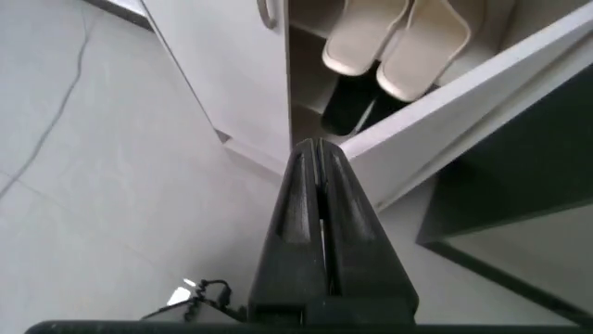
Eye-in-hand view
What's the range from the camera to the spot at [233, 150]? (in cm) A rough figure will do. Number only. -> 94
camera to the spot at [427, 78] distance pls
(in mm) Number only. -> 403
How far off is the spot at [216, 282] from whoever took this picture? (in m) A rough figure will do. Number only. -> 0.86
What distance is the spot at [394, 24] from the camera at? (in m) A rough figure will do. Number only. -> 0.42
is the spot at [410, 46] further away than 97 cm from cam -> no
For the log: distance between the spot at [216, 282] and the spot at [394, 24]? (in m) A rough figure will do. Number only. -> 0.78
